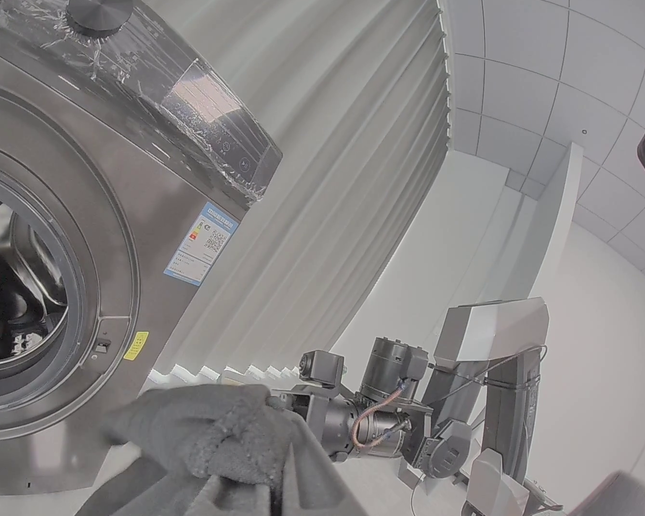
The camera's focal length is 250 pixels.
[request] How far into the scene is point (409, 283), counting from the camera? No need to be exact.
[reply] Approx. 2.43 m
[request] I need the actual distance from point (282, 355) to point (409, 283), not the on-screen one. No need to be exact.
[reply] Approx. 1.44 m
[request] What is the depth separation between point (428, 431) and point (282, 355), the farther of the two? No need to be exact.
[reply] Approx. 1.44 m
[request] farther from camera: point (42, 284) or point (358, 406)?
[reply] Point (42, 284)
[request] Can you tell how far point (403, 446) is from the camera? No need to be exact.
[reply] Approx. 0.21 m
